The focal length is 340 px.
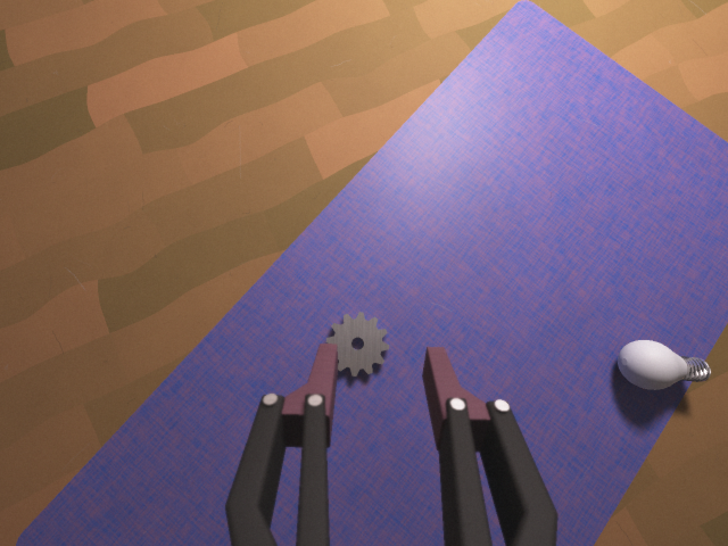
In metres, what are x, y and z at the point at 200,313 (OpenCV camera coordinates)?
(-0.118, 0.029, 0.247)

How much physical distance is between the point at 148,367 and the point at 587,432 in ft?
1.033

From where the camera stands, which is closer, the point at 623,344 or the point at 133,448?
the point at 133,448

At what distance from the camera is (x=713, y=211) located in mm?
281

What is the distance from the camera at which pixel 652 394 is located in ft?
0.825

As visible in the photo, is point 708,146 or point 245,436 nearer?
point 245,436

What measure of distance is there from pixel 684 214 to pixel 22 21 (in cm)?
57.0

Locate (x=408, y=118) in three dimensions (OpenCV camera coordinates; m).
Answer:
(0.037, -0.128, 0.283)

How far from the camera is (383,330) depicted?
243 millimetres

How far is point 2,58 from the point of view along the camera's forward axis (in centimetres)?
27.6

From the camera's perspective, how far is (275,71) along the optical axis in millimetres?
286

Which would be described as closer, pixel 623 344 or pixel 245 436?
pixel 245 436

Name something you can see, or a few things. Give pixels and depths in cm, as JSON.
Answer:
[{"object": "gear", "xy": [369, 346], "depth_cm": 24.1}, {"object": "bulb", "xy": [659, 365], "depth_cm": 22.3}]

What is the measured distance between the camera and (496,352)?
0.825 feet

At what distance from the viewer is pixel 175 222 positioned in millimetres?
258

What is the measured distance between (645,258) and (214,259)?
33.6 centimetres

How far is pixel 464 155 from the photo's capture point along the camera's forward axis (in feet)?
0.917

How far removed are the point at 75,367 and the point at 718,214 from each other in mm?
507
